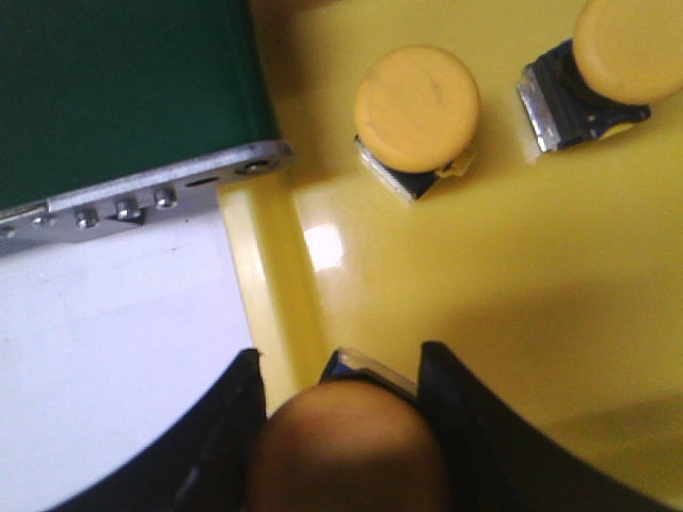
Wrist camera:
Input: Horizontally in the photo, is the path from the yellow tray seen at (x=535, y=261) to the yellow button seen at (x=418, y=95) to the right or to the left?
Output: left
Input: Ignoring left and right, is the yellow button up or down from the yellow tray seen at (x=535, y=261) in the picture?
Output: up
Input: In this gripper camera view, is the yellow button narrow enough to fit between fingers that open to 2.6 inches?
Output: yes
